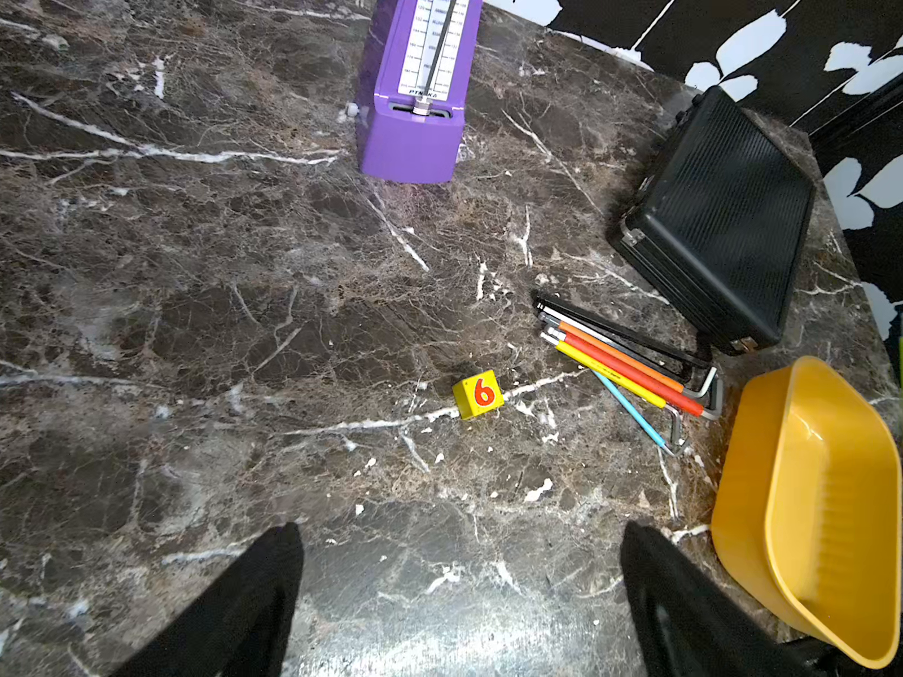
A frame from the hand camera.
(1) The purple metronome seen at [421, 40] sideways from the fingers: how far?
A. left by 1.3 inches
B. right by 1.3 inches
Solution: A. left by 1.3 inches
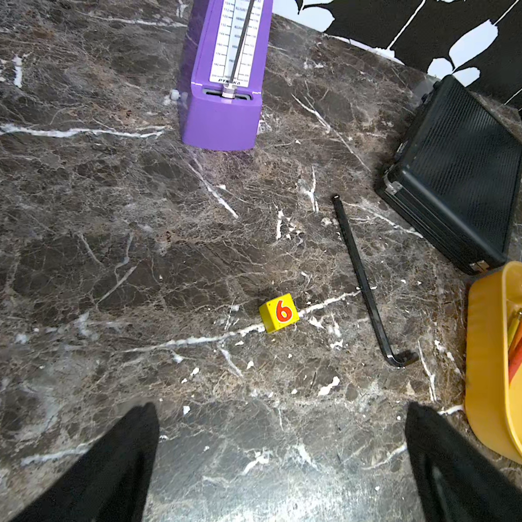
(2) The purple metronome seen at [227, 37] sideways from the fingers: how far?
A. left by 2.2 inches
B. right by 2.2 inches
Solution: A. left by 2.2 inches
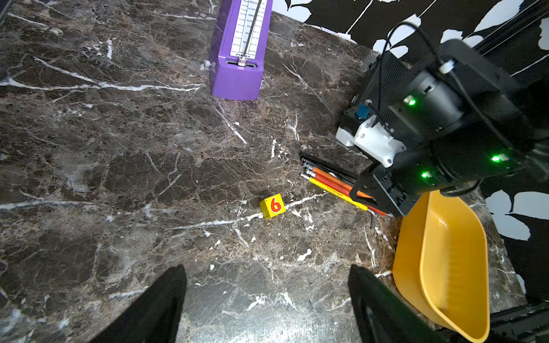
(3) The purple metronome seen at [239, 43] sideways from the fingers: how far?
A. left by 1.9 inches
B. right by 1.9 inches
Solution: A. left by 1.9 inches
